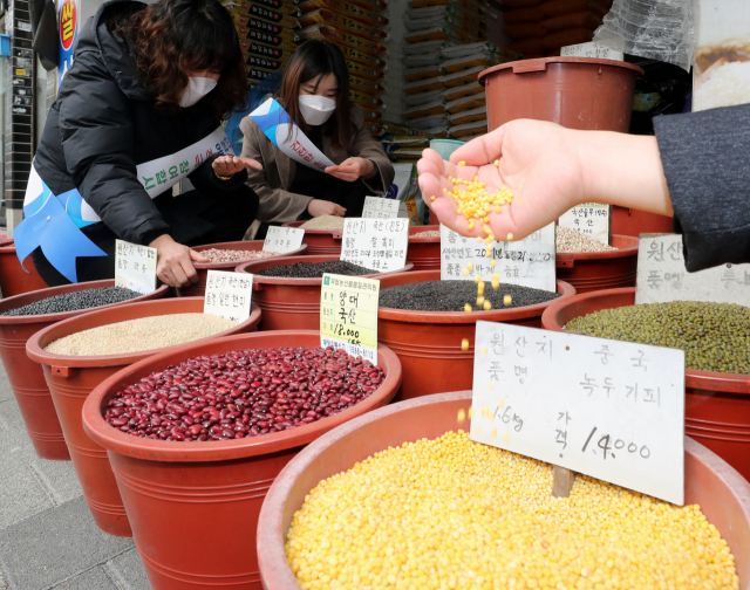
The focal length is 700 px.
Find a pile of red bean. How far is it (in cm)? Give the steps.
Position in the image: (243, 393)
Edges: (104, 414), (383, 372)
Size in the image = √((383 - 104)² + (414 - 372)²) = 282 px
Real size ≈ 43.6 cm
Distance = focal length · real size / size in the image = 700 · 43.6 / 282 = 108.2 cm
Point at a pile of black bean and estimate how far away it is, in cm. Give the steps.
Position in the image: (457, 295)
Edges: (380, 295), (558, 295)
Size in the image = 558 - 380 = 178 px
Real size ≈ 35.0 cm
Distance = focal length · real size / size in the image = 700 · 35.0 / 178 = 137.6 cm
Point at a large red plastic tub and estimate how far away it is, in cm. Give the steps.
Position in the image: (82, 384)
Edges: (96, 525), (127, 307)
Size in the image = √((127 - 96)² + (525 - 307)²) = 220 px
Real size ≈ 37.9 cm
Distance = focal length · real size / size in the image = 700 · 37.9 / 220 = 120.6 cm
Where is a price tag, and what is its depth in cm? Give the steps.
Position in the image: (584, 405)
Edges: (474, 365), (682, 443)
Size in the image = √((682 - 474)² + (443 - 365)²) = 222 px
Real size ≈ 28.8 cm
Distance = focal length · real size / size in the image = 700 · 28.8 / 222 = 90.8 cm
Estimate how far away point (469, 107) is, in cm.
340.4
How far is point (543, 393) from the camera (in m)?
0.928
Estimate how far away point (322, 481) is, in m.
0.912
